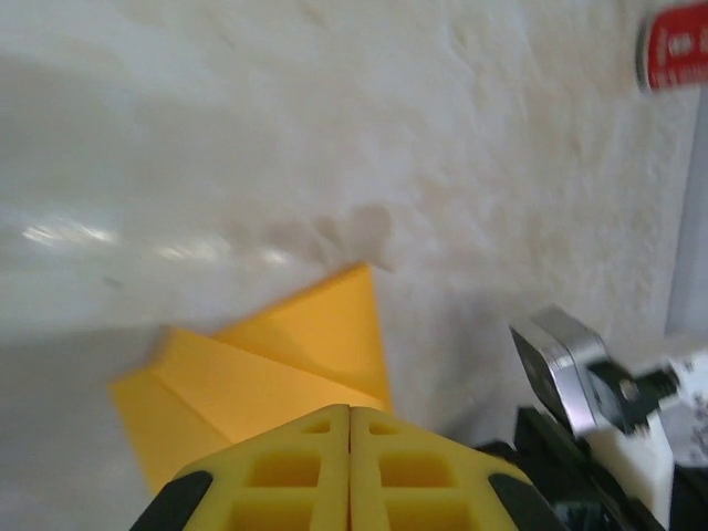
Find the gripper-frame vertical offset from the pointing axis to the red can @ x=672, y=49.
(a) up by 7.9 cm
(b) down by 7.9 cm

(a) up by 7.9 cm

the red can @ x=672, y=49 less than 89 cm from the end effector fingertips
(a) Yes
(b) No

(a) Yes

